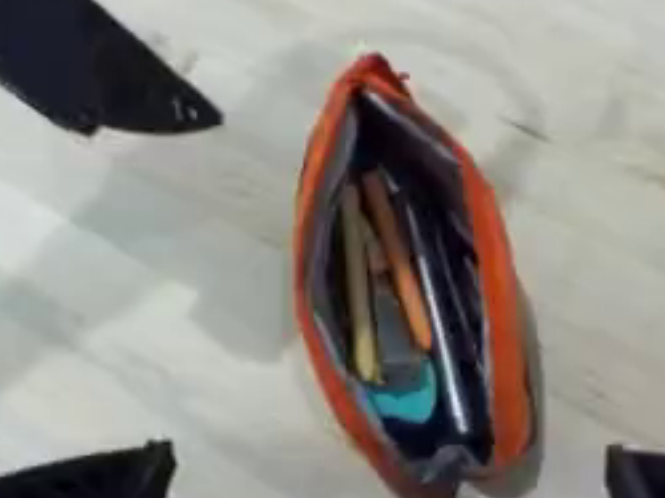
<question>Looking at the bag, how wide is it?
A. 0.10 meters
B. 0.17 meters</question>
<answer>A</answer>
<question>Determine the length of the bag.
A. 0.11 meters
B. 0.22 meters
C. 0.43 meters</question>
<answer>B</answer>
